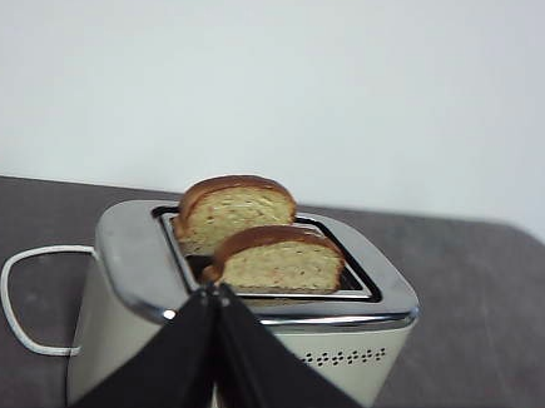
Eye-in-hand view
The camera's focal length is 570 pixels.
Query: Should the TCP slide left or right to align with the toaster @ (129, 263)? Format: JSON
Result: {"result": "left"}
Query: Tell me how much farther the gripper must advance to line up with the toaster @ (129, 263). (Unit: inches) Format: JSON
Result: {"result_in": 9}
